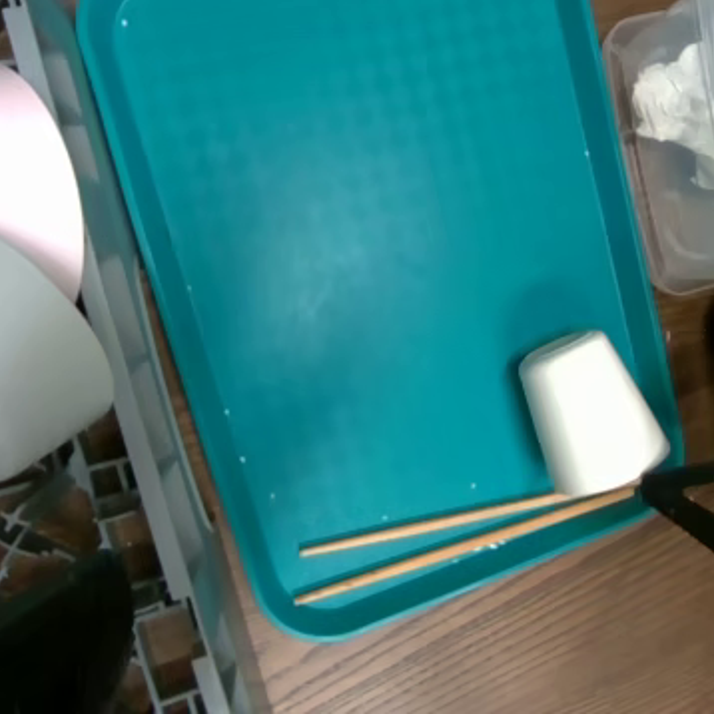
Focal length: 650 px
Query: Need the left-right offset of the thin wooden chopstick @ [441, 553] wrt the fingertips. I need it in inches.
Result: right by 0.3
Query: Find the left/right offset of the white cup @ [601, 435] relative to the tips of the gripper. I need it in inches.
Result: right by 4.0
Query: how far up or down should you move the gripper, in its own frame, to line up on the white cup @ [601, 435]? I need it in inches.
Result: down by 5.5
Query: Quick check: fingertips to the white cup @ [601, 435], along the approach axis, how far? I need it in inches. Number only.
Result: 10.0
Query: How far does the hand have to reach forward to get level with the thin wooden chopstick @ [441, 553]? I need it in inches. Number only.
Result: 9.9
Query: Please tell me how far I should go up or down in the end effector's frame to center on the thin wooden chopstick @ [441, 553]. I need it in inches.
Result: down by 9.0
